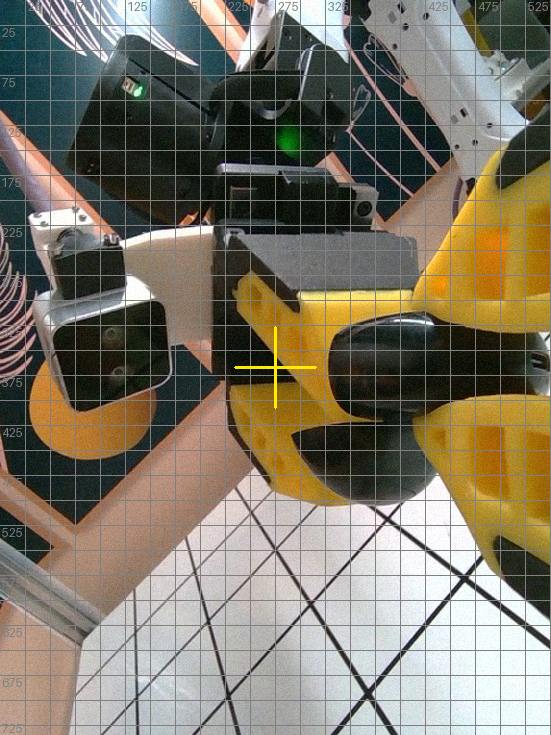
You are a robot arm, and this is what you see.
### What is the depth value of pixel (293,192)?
Around 15.9 cm

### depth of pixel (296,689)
Around 33.8 cm

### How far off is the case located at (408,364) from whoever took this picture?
Around 8.0 cm

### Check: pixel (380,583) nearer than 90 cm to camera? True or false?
True

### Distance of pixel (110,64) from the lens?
Around 19.0 cm

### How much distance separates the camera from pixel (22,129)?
Around 60.3 cm

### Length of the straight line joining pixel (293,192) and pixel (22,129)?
Around 62.2 cm

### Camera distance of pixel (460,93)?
Around 41.5 cm

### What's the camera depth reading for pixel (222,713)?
Around 36.8 cm

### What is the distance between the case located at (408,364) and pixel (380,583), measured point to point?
Around 33.4 cm

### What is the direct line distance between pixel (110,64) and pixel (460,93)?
Around 35.2 cm

